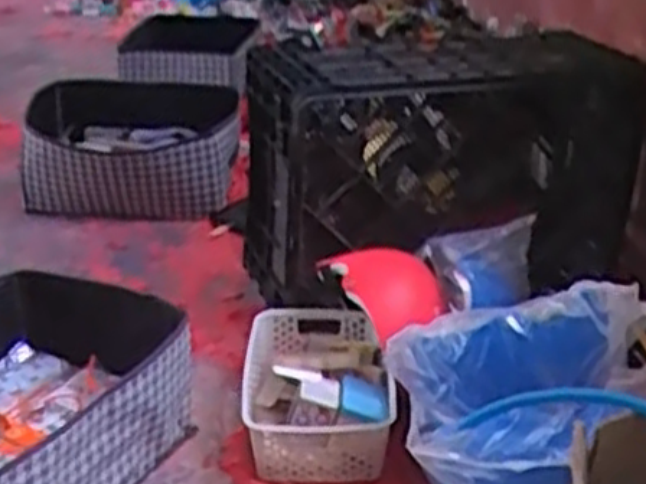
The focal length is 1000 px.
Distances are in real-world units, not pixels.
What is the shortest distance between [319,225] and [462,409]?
1.627ft

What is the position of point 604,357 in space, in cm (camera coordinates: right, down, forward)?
(29.8, 12.3, 107.5)

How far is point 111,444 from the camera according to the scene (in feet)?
3.748

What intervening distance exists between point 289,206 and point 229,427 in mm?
324

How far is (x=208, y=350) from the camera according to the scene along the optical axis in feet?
4.856

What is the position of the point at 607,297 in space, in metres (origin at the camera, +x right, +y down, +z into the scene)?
(0.296, 0.058, 1.059)

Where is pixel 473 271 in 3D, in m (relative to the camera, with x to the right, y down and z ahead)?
(0.204, 0.040, 1.367)

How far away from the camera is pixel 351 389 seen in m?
1.338

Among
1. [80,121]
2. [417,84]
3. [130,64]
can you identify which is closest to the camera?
[417,84]

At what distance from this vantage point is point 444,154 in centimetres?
163.1

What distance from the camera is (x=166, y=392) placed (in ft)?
4.026

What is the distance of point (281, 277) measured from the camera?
1527 millimetres

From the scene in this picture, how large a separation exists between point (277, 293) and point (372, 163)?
0.247 metres

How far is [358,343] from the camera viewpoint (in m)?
1.462

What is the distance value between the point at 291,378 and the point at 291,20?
183.3 centimetres

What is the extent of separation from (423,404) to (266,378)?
0.993ft

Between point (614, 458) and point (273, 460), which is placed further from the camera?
point (273, 460)

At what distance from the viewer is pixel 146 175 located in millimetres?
1803

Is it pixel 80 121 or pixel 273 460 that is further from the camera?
pixel 80 121

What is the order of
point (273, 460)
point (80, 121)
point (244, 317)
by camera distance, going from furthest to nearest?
point (80, 121) → point (244, 317) → point (273, 460)

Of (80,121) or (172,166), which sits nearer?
(172,166)

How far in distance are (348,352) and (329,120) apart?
327 mm

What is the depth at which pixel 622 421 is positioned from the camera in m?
0.929
